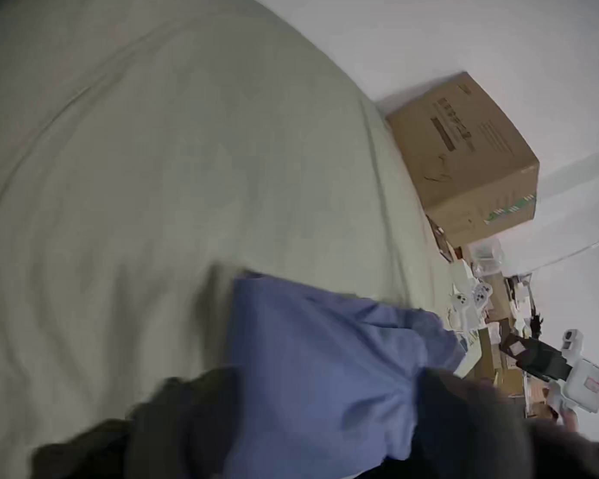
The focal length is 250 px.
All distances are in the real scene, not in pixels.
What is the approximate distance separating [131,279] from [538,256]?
3191 mm

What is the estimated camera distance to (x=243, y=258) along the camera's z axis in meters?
0.200

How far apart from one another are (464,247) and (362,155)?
1.049 meters

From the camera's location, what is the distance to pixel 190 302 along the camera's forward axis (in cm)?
15.3

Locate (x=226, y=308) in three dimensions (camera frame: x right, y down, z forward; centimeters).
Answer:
(-5.4, 4.9, 17.0)

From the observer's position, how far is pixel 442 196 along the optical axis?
2.643 feet

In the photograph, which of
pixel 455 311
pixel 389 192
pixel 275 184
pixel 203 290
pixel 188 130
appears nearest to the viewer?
pixel 203 290

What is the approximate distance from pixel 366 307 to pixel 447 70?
4.034ft

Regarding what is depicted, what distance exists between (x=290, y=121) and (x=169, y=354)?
0.344 meters

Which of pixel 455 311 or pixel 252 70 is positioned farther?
pixel 455 311

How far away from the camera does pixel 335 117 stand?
51.3 centimetres

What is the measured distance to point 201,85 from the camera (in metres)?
0.245

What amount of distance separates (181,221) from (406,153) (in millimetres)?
1045

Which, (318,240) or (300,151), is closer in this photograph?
(318,240)

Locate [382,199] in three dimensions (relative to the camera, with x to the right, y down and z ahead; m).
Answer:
(0.178, -0.091, 0.510)

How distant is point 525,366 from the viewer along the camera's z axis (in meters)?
0.221

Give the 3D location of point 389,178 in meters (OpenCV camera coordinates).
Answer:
(0.239, -0.169, 0.624)

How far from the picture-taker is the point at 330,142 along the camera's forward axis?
1.404 ft

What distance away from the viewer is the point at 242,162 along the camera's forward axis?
245 mm

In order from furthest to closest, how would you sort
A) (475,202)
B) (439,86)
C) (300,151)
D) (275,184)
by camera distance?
(439,86), (475,202), (300,151), (275,184)

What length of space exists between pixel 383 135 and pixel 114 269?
925 millimetres

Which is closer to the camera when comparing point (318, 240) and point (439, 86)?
point (318, 240)

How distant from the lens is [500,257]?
46.37 inches
